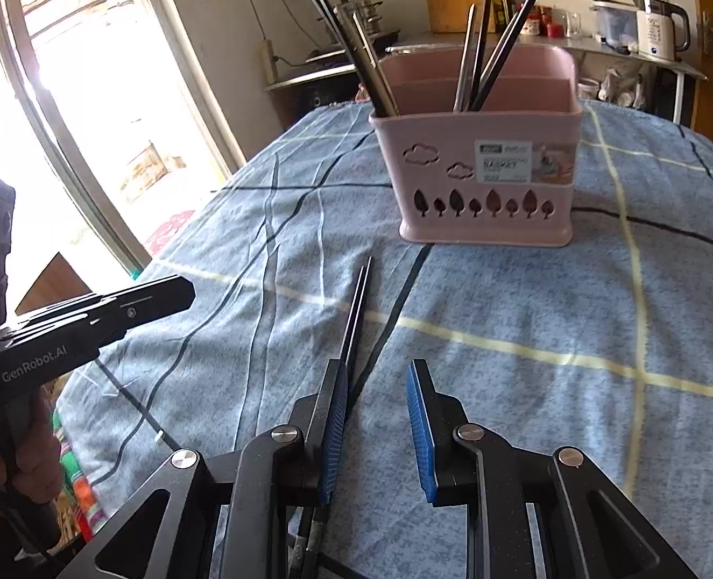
Seen from the camera, the point at x=585, y=101 lies at a depth of three hundred sixty-nine millimetres.
The point at x=480, y=284 and the point at x=327, y=133 sit about four hundred thirteen millimetres from each other.
As the crow flies, the point at x=506, y=94 to the point at x=585, y=101 is three hundred fifty millimetres.
